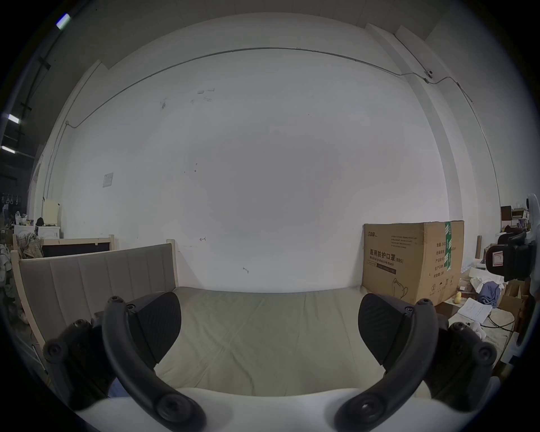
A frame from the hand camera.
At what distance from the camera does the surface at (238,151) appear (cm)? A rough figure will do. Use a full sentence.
The depth of the surface at (238,151) is 118 centimetres.

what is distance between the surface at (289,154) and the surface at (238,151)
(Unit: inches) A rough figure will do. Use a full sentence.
The segment joining the surface at (289,154) and the surface at (238,151) has a length of 16 inches.

